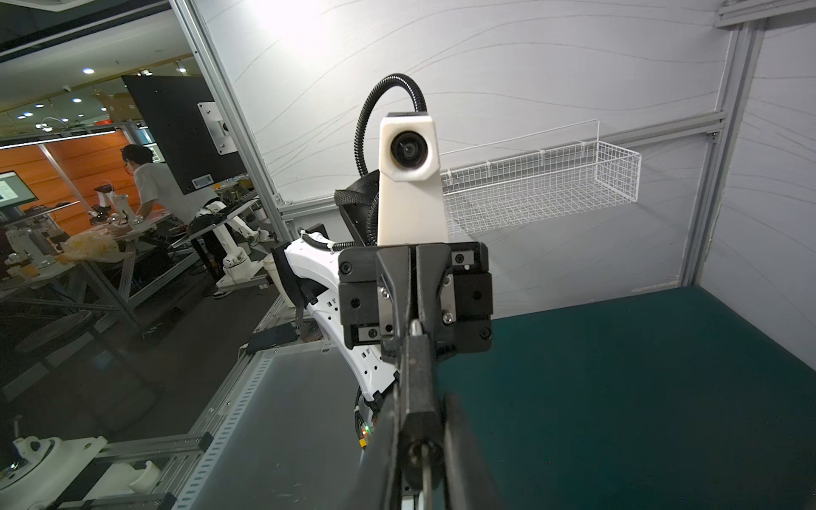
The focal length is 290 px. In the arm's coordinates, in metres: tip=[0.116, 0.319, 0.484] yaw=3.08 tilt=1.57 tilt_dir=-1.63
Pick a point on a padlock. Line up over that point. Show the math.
Padlock: pixel (419, 434)
Spot straight below the gripper: below the image
Gap right in the image ≈ 0.002 m
Gap up in the image ≈ -0.018 m (measured in the arm's xy plane; from this camera angle, the point appears above the landing spot)
Image right, in the arm's axes = (cos(yaw), sin(yaw)) = (cos(3.08), sin(3.08)) = (-0.998, 0.062)
Image up, in the arm's axes = (-sin(yaw), cos(yaw)) = (-0.062, -0.998)
Move = gap right · image right + gap up · image up = 0.002 · (-0.998, 0.062) + (-0.018) · (-0.062, -0.998) = (-0.001, 0.018) m
Target = tip + move = (0.116, 0.319) + (-0.001, 0.018) = (0.115, 0.337) m
Length of the move = √((-0.001)² + 0.018²) = 0.018 m
Lined up before moving (within 0.02 m)? 0.018 < 0.02, so yes
